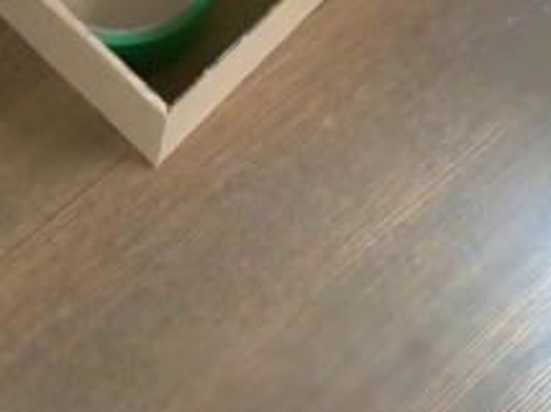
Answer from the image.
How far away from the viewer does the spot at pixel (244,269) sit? 39.1 cm
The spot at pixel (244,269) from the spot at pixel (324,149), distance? 6.9 cm
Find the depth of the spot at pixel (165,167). 39.0 cm
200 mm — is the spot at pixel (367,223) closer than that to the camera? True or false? false
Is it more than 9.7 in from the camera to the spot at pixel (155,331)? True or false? true
